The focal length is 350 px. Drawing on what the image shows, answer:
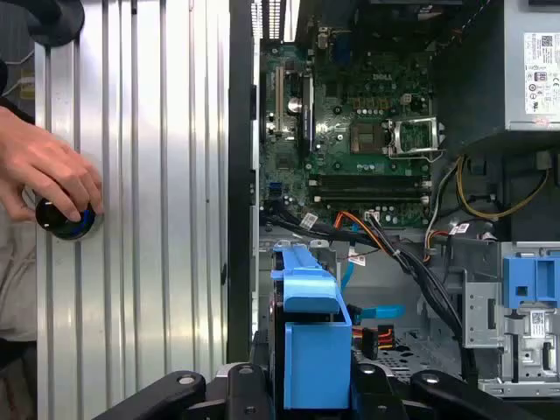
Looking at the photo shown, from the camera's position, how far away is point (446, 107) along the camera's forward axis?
43.2 cm

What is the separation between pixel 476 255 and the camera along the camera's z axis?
0.359m

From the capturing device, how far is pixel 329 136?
0.462 meters

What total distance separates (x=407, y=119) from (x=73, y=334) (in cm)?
53.4

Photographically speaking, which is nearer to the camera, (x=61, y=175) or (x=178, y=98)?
(x=61, y=175)

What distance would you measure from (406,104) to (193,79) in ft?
0.959

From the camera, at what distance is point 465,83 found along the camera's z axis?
39.2 centimetres

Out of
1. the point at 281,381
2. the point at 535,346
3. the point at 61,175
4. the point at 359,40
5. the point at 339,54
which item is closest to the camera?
the point at 281,381

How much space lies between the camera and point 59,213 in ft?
1.380

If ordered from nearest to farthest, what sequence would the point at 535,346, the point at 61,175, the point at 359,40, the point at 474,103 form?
1. the point at 535,346
2. the point at 474,103
3. the point at 61,175
4. the point at 359,40

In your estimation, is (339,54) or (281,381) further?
(339,54)

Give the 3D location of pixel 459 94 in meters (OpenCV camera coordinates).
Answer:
(0.214, -0.141, 0.404)

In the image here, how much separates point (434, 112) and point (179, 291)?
420mm

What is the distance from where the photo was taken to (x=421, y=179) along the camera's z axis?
450 mm

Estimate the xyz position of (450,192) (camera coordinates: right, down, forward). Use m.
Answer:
(0.236, -0.030, 0.472)

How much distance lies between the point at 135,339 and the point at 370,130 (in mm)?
425

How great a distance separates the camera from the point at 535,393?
1.038ft

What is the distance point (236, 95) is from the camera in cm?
30.2

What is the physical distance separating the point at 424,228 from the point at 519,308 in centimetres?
16.9

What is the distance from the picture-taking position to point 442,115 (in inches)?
17.45

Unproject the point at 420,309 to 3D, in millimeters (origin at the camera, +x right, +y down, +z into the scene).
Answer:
(173, 116, 419)

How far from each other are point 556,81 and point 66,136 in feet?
1.884

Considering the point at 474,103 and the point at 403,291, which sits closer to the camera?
the point at 474,103
